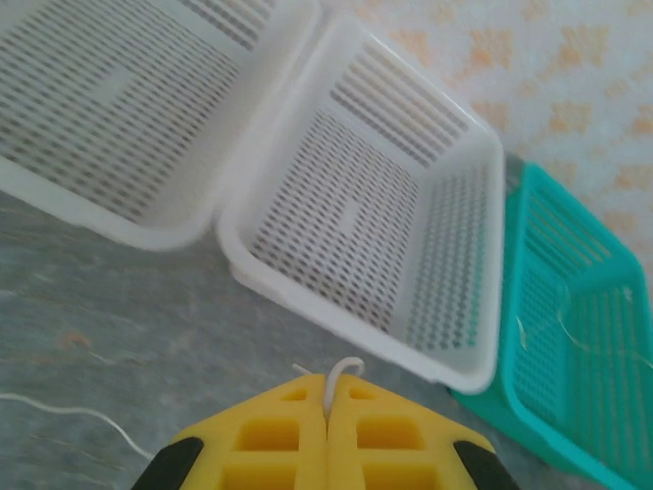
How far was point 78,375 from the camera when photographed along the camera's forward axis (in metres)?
0.280

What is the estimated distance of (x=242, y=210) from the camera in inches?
11.10

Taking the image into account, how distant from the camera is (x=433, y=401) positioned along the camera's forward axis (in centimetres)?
42.9

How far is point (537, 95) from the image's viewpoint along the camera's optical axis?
496mm

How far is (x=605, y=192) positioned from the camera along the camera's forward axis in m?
0.583

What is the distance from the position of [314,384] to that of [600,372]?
1.935 ft

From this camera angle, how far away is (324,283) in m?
0.411

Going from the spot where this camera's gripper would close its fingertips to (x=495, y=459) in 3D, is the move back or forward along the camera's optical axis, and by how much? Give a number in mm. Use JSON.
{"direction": "back", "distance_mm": 35}

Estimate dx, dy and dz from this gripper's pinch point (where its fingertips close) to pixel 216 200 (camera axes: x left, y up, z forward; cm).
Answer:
(7.1, 6.5, 17.6)

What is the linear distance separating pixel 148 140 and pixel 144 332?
176mm

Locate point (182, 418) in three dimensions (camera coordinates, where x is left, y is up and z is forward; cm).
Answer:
(10.6, -13.1, 30.3)

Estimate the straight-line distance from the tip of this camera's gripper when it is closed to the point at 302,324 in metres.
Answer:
0.296

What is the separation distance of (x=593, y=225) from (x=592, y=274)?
0.294ft

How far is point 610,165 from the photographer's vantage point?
1.797 ft

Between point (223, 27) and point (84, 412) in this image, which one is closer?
point (84, 412)

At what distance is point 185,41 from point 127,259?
259 mm

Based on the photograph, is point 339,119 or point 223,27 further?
point 339,119

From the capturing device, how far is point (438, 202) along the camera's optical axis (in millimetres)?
515

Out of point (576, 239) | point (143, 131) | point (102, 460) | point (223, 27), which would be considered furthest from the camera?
point (576, 239)

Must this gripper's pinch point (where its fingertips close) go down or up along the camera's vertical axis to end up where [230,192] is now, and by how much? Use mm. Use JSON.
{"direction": "up", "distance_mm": 72}

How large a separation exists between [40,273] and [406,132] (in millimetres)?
429

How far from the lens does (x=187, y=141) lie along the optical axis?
39.2cm

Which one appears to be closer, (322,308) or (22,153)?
(322,308)

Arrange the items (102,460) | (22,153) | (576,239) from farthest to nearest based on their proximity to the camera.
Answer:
(576,239) → (22,153) → (102,460)

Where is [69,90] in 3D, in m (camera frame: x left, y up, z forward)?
(0.221, 0.137, 0.350)

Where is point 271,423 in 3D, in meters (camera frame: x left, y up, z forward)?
(0.009, -0.032, 0.071)

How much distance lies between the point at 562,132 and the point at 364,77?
0.901 ft
